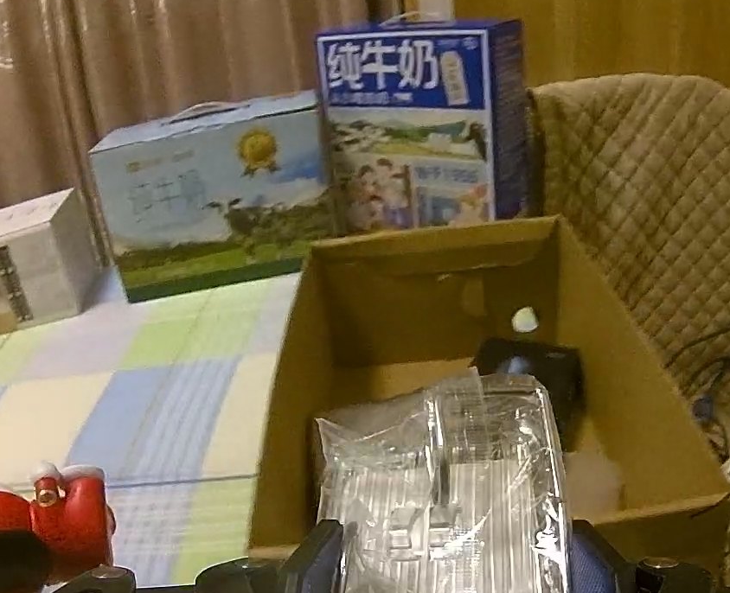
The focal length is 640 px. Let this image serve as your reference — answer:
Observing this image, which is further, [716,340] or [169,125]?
[716,340]

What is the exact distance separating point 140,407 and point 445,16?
0.598 m

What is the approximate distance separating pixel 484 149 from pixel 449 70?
0.093 metres

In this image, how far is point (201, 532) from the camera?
1.436 ft

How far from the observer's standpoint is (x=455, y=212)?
72.9 cm

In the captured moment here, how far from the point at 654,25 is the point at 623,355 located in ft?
1.893

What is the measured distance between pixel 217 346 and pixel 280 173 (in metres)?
0.208

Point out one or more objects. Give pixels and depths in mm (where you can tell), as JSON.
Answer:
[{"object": "cardboard box", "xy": [656, 422], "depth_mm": 326}, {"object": "clear wrapped case", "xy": [452, 517]}]

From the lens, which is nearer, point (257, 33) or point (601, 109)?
point (601, 109)

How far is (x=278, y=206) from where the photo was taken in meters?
0.749

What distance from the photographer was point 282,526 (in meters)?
0.303

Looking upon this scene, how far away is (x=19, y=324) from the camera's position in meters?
0.769

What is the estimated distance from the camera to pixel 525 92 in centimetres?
71.4

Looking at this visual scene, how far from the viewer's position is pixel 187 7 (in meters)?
1.490

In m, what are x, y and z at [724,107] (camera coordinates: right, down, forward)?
(0.464, -0.268, 0.743)

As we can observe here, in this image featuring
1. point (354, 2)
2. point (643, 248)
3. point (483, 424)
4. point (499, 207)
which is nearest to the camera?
point (483, 424)

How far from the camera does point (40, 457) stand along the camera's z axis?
0.539 metres

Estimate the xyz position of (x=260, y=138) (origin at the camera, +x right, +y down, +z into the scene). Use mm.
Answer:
(-119, -178, 709)
